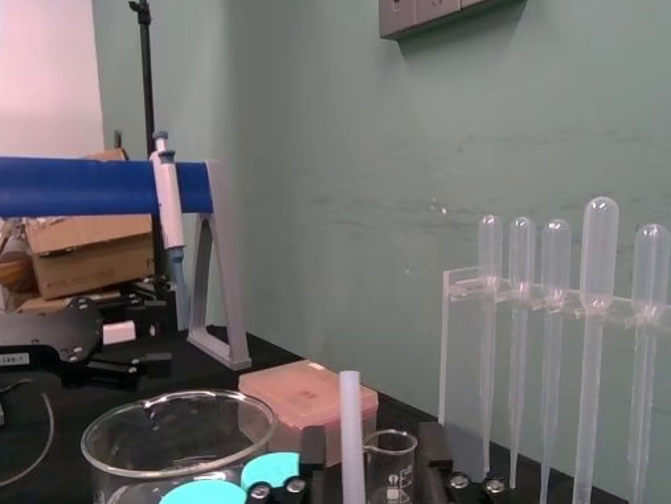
Input: Can you see whether the green wall @ (x=351, y=175) or the pink tip box @ (x=310, y=404) is farther from the camera?
Output: green wall
Input: What's the depth to the spot at pixel (x=58, y=244), in centimetres? Just the number.
Output: 173.5
Input: Where along the depth axis is the spot at pixel (x=453, y=252), counting from the camera, in centimetres? Just the number.
Output: 83.5
Input: How far off is the spot at pixel (x=334, y=57) from whoever took this picture, in centimetres? Just the number.
Output: 103.3
Input: Tell me how far into the scene the spot at pixel (x=40, y=304) sits, measured from the camera. I need it in centimetres. Just the number.
Output: 171.8
Input: Which is further into the scene, the spot at pixel (x=364, y=315) or the spot at pixel (x=15, y=144)?
Output: spot at pixel (x=15, y=144)
Input: Report the depth value at the spot at pixel (x=534, y=495). I need it in centimetres. Just the number.
Output: 39.7
